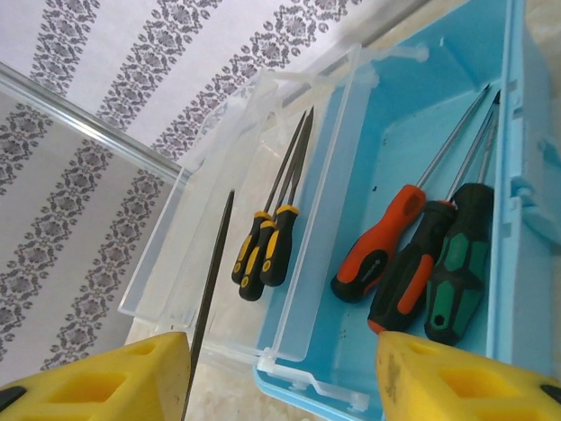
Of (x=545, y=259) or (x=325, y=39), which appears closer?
(x=545, y=259)

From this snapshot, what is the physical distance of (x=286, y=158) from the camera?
1.040 feet

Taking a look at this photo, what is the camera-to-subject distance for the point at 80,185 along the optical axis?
2.516ft

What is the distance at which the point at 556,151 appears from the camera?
0.602 ft

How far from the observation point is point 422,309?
0.752 ft

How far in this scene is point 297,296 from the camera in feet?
0.63

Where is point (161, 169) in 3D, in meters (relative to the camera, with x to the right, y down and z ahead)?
(-0.293, -0.102, 0.875)

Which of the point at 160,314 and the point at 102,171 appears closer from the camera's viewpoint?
the point at 160,314

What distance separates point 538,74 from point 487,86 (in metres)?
0.07

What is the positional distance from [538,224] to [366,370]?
14.5cm

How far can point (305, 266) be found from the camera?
199 mm

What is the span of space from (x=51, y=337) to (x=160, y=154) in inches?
17.83

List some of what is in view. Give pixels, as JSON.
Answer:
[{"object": "clear lid", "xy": [173, 258]}]

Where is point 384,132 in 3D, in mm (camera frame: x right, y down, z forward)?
(101, -76, 347)

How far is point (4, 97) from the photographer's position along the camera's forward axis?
71.7 centimetres

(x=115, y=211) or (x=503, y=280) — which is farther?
(x=115, y=211)

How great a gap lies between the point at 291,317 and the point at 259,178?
366 mm

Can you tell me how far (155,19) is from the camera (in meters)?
0.55
